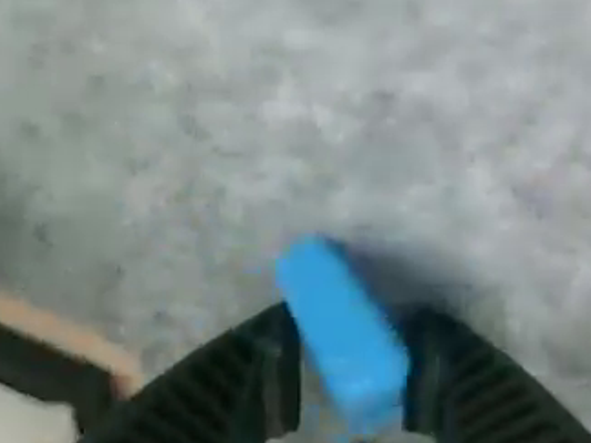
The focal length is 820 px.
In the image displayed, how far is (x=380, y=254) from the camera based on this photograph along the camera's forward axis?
111 millimetres

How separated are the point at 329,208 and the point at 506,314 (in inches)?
1.14

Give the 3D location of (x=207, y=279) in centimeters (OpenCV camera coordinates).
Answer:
(-1.3, 0.8, 12.0)

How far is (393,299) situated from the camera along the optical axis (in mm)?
115

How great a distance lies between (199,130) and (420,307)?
0.039m

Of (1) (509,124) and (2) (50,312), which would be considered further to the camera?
(2) (50,312)

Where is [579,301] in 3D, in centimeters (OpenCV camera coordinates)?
(3.8, 1.1, 10.9)

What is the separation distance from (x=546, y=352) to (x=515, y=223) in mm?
22

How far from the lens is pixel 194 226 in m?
0.115

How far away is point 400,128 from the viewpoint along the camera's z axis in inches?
3.94

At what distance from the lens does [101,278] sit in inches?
4.85

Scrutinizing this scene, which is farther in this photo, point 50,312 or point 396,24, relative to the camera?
point 50,312

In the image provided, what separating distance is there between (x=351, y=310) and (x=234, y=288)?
0.070ft

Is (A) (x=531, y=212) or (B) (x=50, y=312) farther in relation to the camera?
(B) (x=50, y=312)

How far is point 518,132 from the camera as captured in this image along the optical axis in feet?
0.318

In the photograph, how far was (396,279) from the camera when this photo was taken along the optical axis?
11.3 centimetres

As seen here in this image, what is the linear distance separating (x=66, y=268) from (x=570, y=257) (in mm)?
71

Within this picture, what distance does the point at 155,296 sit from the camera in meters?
0.123

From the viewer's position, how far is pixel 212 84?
0.335 feet

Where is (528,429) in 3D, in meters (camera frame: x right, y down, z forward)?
(0.028, 0.025, 0.097)
